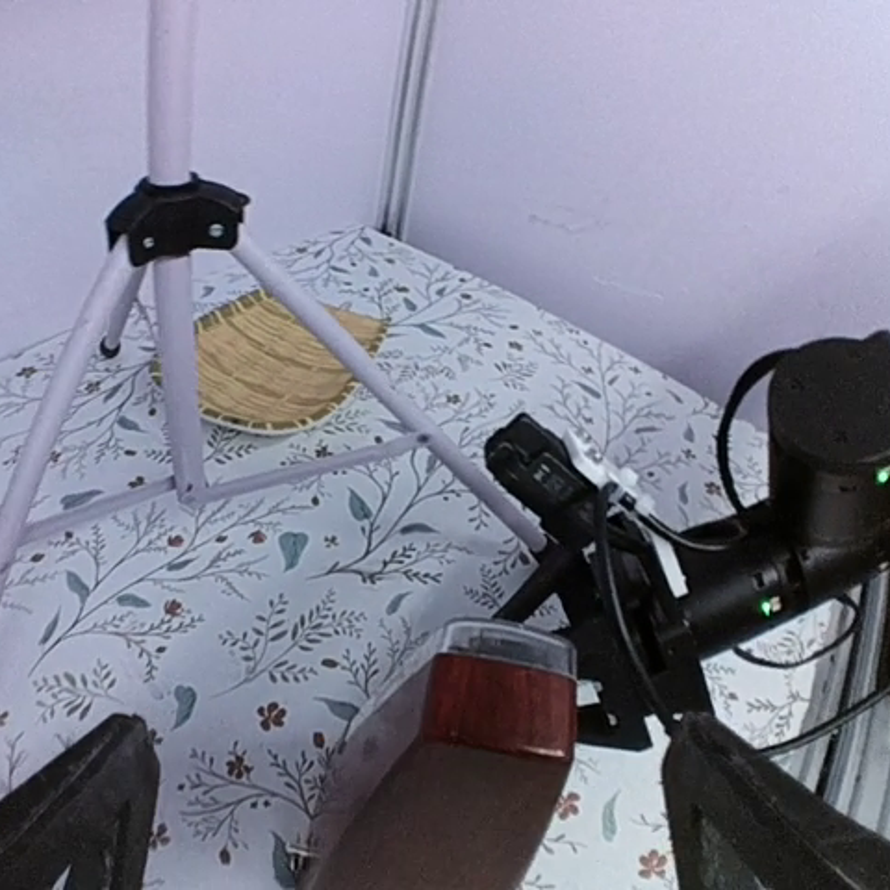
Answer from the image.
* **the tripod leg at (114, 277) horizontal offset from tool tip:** 12 cm left
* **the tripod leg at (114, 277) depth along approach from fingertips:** 18 cm
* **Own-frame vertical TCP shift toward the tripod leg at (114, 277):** up
